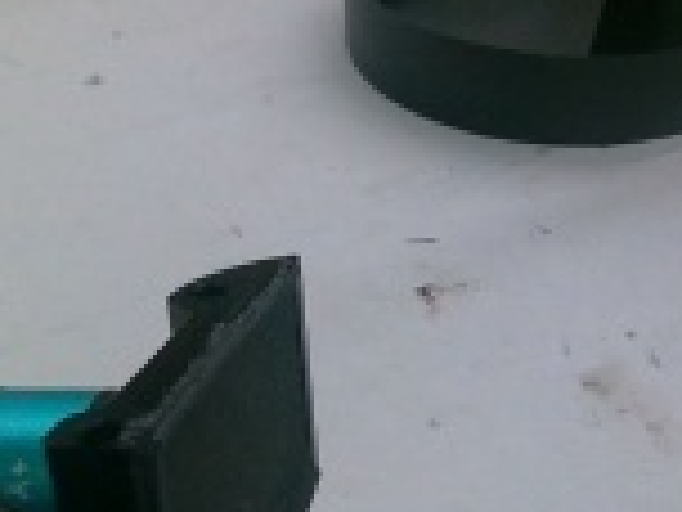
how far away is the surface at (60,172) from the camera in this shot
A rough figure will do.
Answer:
30 cm
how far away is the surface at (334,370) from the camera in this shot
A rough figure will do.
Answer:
22 cm
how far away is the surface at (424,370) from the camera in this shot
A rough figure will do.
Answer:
22 cm
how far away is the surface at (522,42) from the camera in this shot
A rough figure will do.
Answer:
35 cm
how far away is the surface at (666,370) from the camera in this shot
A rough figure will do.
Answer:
21 cm
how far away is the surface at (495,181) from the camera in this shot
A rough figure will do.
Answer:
28 cm
